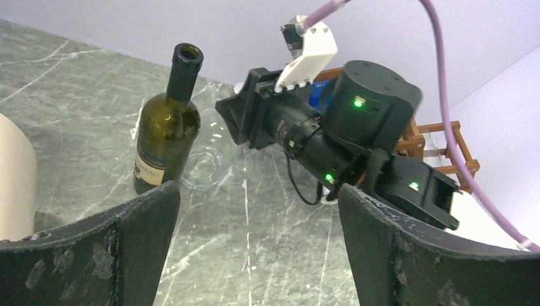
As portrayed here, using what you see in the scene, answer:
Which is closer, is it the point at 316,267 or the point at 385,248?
the point at 385,248

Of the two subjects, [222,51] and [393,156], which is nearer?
[393,156]

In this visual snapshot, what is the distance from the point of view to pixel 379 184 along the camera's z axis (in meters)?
0.249

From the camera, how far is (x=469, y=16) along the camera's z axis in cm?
61.6

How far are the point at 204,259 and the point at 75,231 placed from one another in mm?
413

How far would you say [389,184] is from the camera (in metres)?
0.244

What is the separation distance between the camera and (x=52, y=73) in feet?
1.688

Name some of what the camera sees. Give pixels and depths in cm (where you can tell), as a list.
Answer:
- reddish-brown lattice wine rack [462,145]
- dark green wine bottle [167,137]: 33.6 cm
- clear glass bottle [202,167]

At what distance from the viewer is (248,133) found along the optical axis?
333 millimetres

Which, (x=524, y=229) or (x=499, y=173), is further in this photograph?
(x=499, y=173)

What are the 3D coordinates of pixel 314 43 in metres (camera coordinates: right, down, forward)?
(0.044, -0.108, 0.266)

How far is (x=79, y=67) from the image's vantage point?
0.547 meters

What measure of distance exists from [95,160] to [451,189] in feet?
1.684

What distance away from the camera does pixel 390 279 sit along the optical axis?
0.087 m

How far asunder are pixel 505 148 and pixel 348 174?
2.362 feet

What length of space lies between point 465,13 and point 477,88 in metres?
0.293

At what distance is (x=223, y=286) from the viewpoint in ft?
1.469

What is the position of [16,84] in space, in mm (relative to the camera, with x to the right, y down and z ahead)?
(-441, -123, 475)
